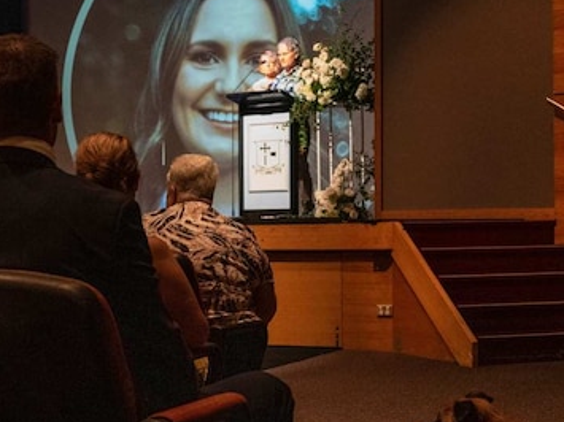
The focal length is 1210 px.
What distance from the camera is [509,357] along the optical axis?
7204mm

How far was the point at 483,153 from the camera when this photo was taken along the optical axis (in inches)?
343

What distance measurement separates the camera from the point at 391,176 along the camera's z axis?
8.76 m

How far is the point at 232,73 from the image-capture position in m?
11.9

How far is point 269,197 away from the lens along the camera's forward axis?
8.84 metres

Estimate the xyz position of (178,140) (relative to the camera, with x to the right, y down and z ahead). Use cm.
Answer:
(-105, -72, 1220)

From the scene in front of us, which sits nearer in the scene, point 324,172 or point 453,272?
point 453,272

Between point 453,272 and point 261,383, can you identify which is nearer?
point 261,383

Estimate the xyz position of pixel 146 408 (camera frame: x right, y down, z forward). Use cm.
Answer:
(-23, 34, 209)

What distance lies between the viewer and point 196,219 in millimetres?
4060

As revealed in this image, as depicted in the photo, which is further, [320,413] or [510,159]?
[510,159]

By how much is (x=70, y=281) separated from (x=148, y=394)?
0.43 metres

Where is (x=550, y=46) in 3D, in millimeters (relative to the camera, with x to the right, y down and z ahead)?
(1921, -1180, 8724)

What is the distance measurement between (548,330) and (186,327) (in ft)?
17.1

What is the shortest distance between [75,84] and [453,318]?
692 centimetres

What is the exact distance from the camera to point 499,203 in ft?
28.9

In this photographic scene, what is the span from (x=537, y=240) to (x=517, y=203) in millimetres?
368

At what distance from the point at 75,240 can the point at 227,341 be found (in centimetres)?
203

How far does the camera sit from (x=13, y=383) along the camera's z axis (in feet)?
5.92

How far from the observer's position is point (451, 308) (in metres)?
7.14

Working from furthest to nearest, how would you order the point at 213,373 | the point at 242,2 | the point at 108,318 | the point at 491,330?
the point at 242,2
the point at 491,330
the point at 213,373
the point at 108,318

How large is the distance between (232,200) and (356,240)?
4192 millimetres

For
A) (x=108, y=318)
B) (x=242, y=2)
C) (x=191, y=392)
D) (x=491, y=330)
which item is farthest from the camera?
(x=242, y=2)
